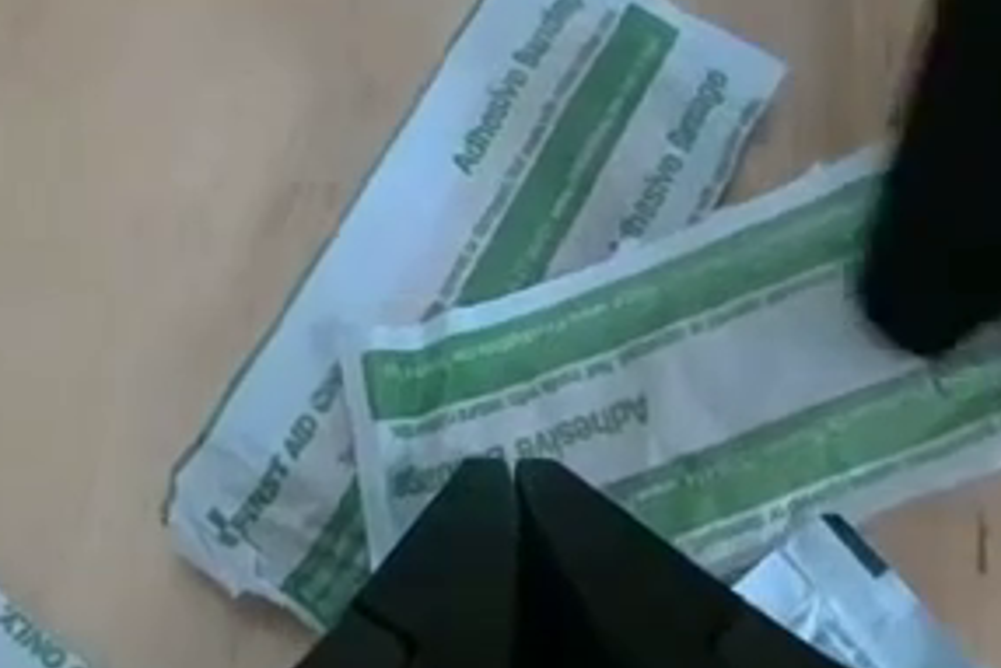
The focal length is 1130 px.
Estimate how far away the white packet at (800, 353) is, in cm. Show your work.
True size ≈ 3.5 cm
Edges: (747, 205), (859, 518)
Size in pixels = √((859 - 747)² + (518 - 205)²) = 332 px
Distance from the camera = focal length × true size / size in pixels = 1130 × 3.5 / 332 = 11.9 cm
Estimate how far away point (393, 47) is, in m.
0.134
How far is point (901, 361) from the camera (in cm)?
11.7
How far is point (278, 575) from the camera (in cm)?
10.4
